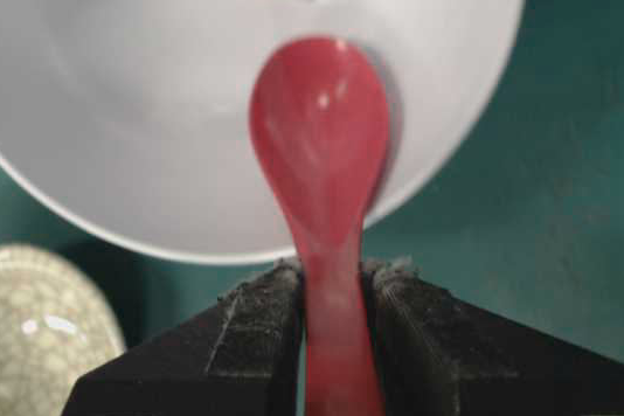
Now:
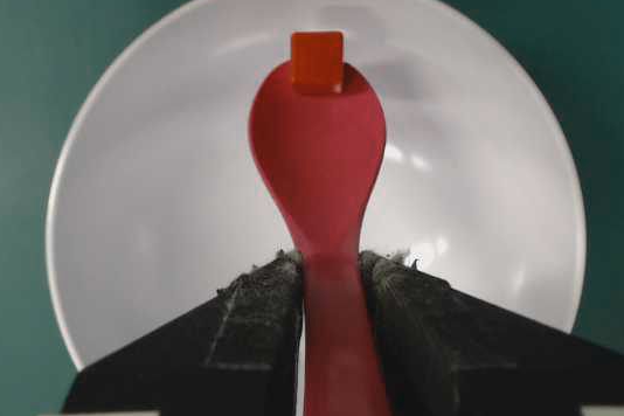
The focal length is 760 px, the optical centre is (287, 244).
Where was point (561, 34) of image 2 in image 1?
out of view
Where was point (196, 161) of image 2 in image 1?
out of view
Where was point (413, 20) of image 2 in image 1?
out of view
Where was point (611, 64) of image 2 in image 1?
out of view
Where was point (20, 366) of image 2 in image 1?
out of view
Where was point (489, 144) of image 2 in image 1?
out of view
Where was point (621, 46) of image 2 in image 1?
out of view
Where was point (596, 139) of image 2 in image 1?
out of view
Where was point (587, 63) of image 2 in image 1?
out of view
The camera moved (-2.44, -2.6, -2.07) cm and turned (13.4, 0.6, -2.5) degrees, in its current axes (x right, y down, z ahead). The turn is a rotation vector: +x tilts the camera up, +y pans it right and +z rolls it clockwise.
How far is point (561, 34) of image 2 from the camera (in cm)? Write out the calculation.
Match in image 1: out of view, so can't triangulate
Estimated depth ≈ 27.3 cm
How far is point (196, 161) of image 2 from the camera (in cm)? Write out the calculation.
Match in image 1: out of view, so can't triangulate
Estimated depth ≈ 25.8 cm
